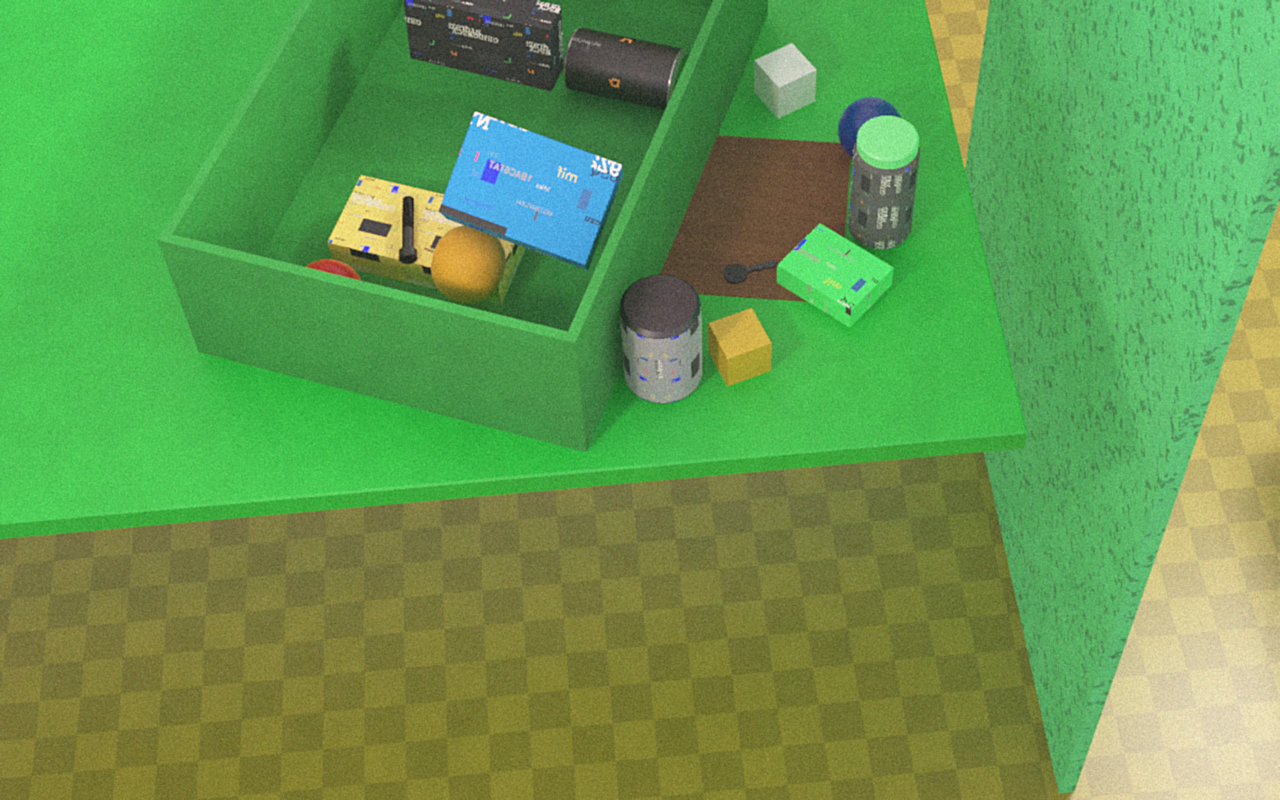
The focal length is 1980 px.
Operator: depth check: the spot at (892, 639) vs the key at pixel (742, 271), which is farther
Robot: spot at (892, 639)
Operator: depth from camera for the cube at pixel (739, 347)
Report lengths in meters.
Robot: 1.85
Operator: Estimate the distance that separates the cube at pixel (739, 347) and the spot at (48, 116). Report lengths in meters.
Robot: 0.81
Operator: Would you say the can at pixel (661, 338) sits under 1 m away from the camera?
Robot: nope
